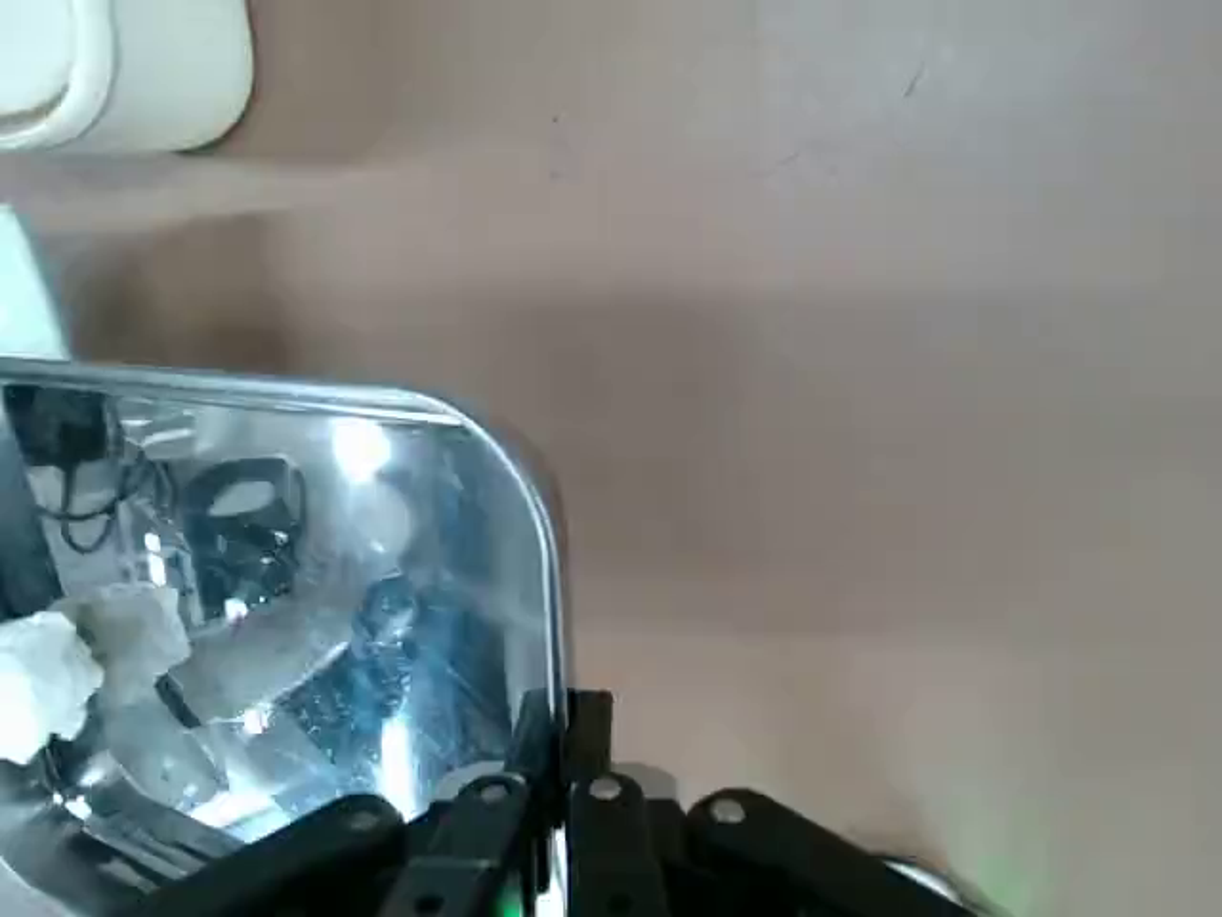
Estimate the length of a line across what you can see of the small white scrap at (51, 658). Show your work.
Actual size: about 3.3 cm
Edge pixels: (51, 612), (51, 736)
Apparent size = 736 - 612 = 124 px
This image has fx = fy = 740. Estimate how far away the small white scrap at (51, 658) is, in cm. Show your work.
Distance from the camera = focal length * actual size / apparent size = 740 * 3.3 / 124 = 19.7 cm
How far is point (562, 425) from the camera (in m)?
0.472
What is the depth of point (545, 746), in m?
0.124
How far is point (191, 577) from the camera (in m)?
0.183
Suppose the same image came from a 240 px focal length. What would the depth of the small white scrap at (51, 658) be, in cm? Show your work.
Distance from the camera = focal length * actual size / apparent size = 240 * 3.3 / 124 = 6.4 cm
